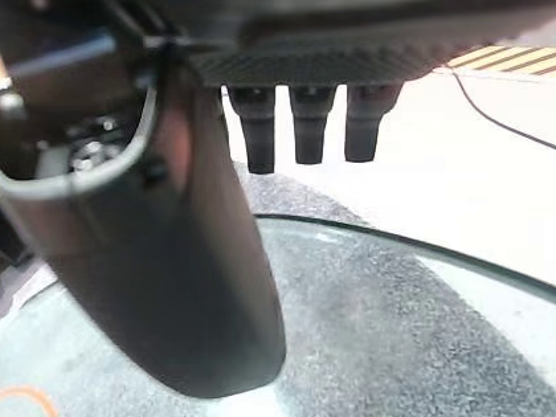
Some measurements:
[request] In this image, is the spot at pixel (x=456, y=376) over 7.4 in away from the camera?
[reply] yes
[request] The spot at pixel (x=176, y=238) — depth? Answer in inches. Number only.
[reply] 2.6
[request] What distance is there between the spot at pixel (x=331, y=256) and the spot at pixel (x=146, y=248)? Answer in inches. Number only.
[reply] 20.7
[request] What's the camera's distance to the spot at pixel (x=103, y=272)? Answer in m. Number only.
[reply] 0.064
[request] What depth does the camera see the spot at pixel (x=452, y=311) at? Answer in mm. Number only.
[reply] 432
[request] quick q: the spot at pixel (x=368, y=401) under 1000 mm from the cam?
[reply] yes
